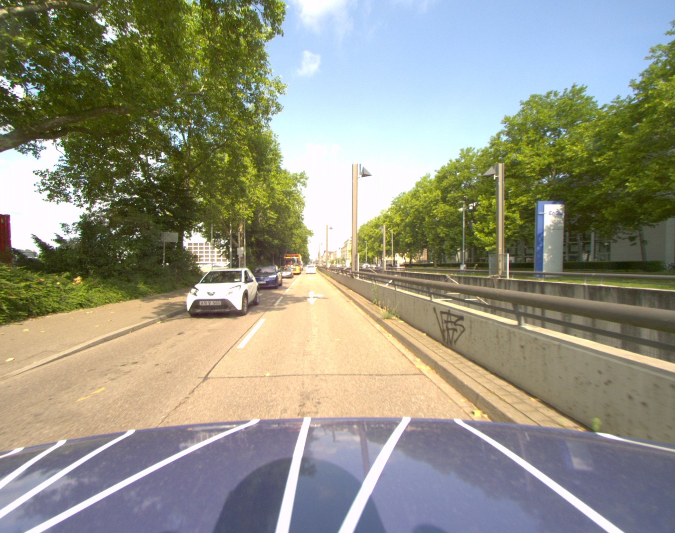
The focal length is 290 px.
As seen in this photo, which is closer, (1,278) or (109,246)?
(1,278)

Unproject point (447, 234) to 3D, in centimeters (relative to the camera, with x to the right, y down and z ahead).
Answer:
(1452, -429, 4168)

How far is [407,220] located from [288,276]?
36665mm

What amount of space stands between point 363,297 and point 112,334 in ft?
28.0

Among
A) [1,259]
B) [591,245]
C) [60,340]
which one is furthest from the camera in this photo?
[591,245]

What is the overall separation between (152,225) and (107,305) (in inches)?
230

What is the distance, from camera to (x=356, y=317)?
30.3ft

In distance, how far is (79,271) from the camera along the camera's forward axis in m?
10.1

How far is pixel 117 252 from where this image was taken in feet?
37.9

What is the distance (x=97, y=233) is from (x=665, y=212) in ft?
103

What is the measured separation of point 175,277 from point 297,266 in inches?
1117

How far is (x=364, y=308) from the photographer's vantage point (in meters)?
10.1

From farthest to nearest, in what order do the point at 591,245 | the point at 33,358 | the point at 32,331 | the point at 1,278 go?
the point at 591,245, the point at 1,278, the point at 32,331, the point at 33,358

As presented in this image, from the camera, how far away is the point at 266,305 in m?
12.1

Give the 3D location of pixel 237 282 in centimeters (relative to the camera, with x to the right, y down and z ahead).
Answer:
(-361, 56, 1019)

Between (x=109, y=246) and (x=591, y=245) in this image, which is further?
(x=591, y=245)

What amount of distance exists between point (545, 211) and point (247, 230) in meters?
33.8

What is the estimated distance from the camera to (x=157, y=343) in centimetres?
615

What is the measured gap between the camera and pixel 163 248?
1472 cm

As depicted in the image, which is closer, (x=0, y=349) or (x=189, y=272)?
(x=0, y=349)

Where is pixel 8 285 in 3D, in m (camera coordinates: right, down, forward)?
(-8.59, 0.48, 6.77)

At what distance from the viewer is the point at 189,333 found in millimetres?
7011

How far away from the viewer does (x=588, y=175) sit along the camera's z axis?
29.1 metres
